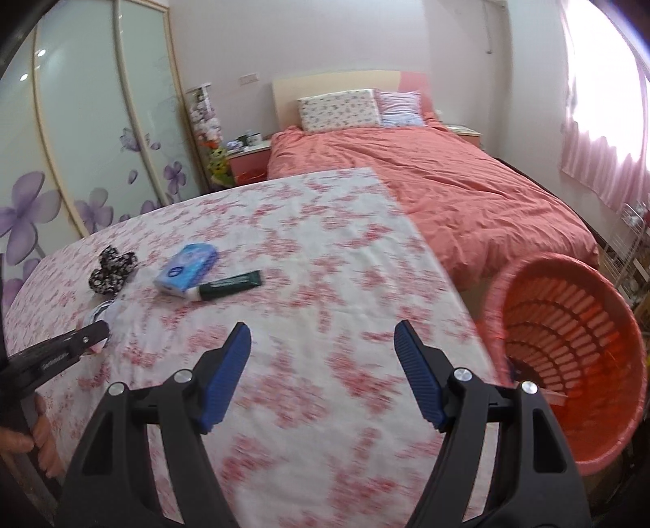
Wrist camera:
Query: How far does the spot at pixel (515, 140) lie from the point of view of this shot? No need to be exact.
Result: 197 cm
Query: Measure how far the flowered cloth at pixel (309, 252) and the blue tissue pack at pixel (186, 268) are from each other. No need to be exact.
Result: 14 cm
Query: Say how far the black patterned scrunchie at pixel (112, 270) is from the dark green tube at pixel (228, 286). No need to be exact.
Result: 20 cm
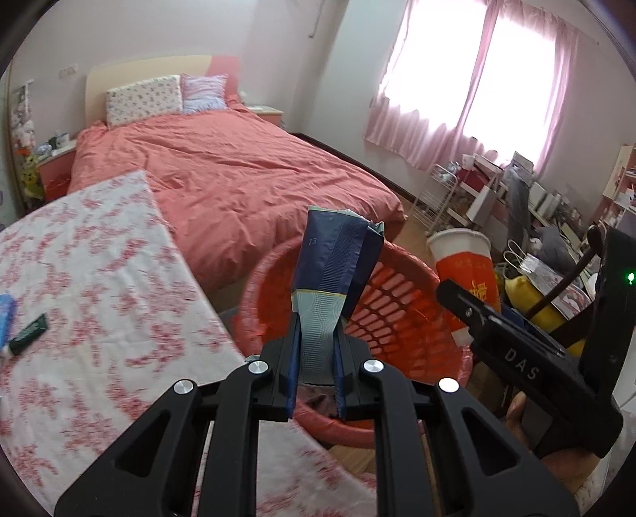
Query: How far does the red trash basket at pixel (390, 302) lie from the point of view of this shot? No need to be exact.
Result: 39 cm
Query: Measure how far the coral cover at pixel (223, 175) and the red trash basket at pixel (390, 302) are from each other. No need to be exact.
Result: 83 cm
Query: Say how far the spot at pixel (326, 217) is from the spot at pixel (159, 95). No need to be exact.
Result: 219 cm
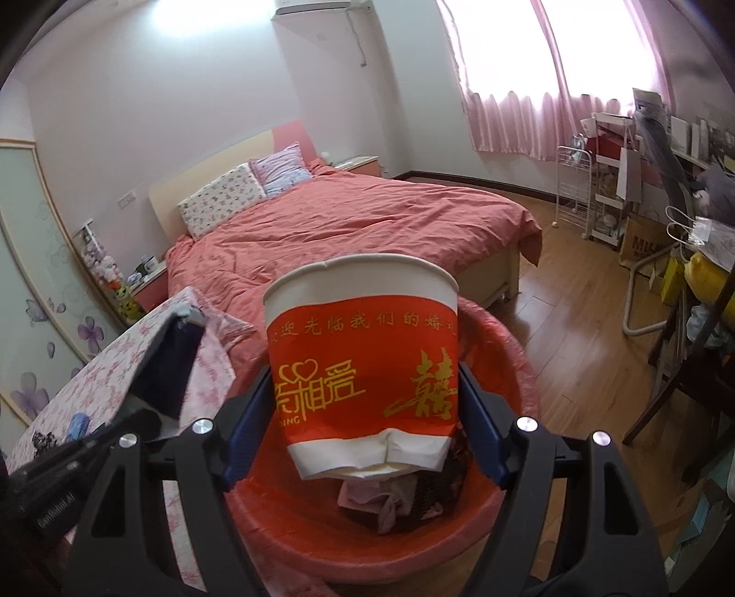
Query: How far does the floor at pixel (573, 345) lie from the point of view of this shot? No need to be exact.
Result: 90 cm
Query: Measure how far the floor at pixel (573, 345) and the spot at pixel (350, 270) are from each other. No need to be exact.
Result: 117 cm
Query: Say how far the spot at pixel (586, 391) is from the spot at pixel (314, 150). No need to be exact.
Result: 260 cm
